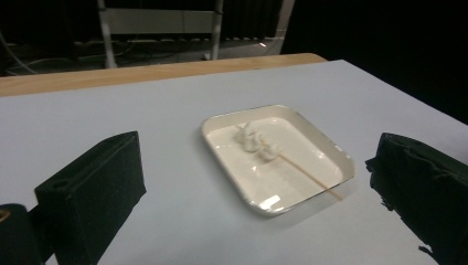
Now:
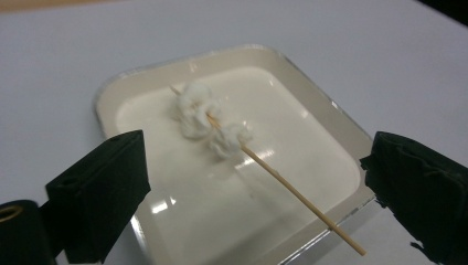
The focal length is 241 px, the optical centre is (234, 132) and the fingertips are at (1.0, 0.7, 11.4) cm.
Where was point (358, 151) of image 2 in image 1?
[342, 164]
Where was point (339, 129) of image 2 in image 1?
[330, 151]
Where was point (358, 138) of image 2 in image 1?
[341, 157]
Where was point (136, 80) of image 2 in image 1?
[218, 120]
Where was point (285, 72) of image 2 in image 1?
[296, 120]
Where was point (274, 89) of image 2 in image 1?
[290, 129]
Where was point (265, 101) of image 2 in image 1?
[286, 134]
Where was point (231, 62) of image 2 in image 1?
[266, 113]
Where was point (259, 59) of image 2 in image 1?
[281, 112]
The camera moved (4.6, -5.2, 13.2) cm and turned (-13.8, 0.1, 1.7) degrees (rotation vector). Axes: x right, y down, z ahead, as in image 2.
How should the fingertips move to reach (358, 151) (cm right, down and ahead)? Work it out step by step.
Match in image 1: (342, 164)
Lens distortion: small
Without the rotation = (342, 164) rotated by (13.8, -0.1, -1.7) degrees = (341, 102)
Shift in y = 102 − 151 = -49 px
Pixels from centre = 102 − 132 = -30 px
Depth = (focal length × move down − pixels from centre × move ahead) / shift = (241 × (-5.2) − (-30) × 13.2) / (-49) = (-1253.2 − (-396)) / (-49) = -857.2 / (-49) = 17.5 cm
Right of the camera = (x − centre x) × depth / focal length = (358 − 234) × 17.5 / 241 = 9.0 cm
Down from the camera = (y − centre y) × depth / focal length = (151 − 132) × 17.5 / 241 = 1.4 cm
From the fingertips = (right, down, depth) − fingertips = (9.0, 1.4, 17.5) − (1.0, 0.7, 11.4) = (8.0, 0.7, 6.1) cm
Between the fingers? no
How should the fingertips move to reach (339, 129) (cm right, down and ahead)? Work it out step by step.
Match in image 1: (330, 151)
Lens distortion: small
Without the rotation = (330, 151) rotated by (13.8, -0.1, -1.7) degrees = (330, 90)
Shift in y = 90 − 129 = -39 px
Pixels from centre = 90 − 132 = -42 px
Depth = (focal length × move down − pixels from centre × move ahead) / shift = (241 × (-5.2) − (-42) × 13.2) / (-39) = (-1253.2 − (-554.4)) / (-39) = -698.8 / (-39) = 17.9 cm
Right of the camera = (x − centre x) × depth / focal length = (339 − 234) × 17.9 / 241 = 7.8 cm
Down from the camera = (y − centre y) × depth / focal length = (129 − 132) × 17.9 / 241 = -0.2 cm
From the fingertips = (right, down, depth) − fingertips = (7.8, -0.2, 17.9) − (1.0, 0.7, 11.4) = (6.8, -0.9, 6.5) cm
Between the fingers? no
